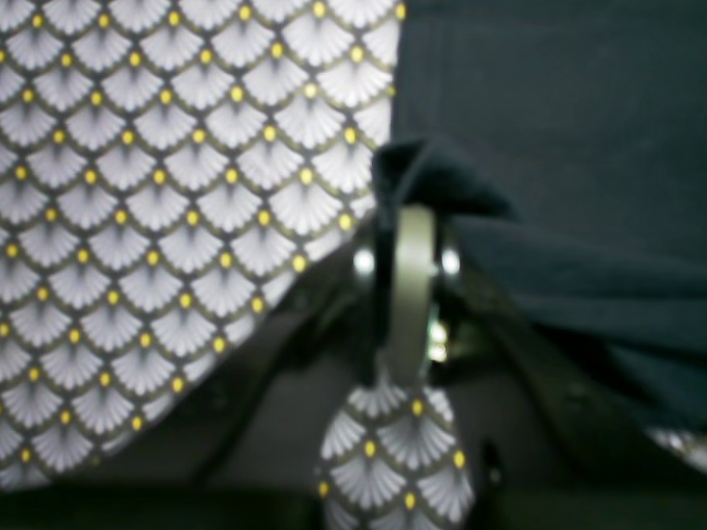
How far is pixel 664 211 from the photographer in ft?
0.543

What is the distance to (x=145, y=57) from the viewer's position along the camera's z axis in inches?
9.17

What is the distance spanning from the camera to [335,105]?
204mm

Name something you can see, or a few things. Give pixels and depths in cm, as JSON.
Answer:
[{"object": "T-shirt", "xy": [634, 89], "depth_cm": 17.0}]

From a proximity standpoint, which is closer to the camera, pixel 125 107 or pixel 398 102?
pixel 398 102

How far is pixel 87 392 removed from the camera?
227mm

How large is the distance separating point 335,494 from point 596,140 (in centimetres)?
19.2

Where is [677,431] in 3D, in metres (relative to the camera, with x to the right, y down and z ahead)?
(0.128, 0.066, 0.159)

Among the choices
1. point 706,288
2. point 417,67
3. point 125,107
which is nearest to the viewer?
point 706,288

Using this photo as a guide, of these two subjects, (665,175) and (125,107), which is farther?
(125,107)

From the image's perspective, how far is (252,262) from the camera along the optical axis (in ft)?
0.690

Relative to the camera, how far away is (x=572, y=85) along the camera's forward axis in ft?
0.581

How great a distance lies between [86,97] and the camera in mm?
240

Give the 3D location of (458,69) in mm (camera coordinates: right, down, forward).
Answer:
(47, -88, 191)

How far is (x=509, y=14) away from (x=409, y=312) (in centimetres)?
16.2

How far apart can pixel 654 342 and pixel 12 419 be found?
0.303 meters

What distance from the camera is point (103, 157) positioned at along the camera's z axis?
235 mm

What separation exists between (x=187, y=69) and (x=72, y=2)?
83 millimetres
